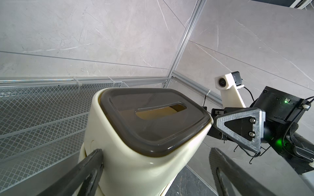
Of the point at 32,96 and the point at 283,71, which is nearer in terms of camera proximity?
the point at 32,96

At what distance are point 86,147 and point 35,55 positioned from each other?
0.25 m

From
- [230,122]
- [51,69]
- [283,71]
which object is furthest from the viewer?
[283,71]

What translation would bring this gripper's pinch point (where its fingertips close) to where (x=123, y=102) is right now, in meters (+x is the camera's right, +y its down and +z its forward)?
(-0.042, -0.041, 0.041)

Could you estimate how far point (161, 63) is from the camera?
650mm

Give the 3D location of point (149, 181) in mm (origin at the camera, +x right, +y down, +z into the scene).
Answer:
(-7, 73, 97)

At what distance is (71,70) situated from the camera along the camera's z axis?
0.995 ft

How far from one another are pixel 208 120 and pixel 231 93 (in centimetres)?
10.8

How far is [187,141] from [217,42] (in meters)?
0.67

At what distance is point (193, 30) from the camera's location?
0.68m

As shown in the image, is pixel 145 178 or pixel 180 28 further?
pixel 180 28

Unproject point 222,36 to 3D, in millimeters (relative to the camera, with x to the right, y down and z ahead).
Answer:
(361, -298, 605)

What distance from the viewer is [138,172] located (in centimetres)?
9.0

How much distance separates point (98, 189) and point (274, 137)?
1.043 ft

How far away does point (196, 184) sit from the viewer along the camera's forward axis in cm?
66.3

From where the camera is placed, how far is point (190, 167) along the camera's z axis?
788 mm

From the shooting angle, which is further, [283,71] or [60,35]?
[283,71]

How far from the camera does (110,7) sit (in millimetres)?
295

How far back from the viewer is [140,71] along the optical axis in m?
0.53

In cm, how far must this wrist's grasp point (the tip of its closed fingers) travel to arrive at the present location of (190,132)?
5.6

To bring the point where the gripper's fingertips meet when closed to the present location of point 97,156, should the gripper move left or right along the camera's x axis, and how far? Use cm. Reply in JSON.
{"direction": "left", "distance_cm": 4.7}

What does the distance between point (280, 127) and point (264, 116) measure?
0.06 metres

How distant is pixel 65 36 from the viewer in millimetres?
256

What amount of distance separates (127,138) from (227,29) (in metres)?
0.73

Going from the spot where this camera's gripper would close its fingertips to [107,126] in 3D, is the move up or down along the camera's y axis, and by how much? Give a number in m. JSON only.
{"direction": "up", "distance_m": 0.022}

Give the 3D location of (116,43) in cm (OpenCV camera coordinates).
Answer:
(-13.2, -15.5, 36.2)

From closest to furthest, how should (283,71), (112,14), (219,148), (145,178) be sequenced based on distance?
1. (145,178)
2. (112,14)
3. (283,71)
4. (219,148)
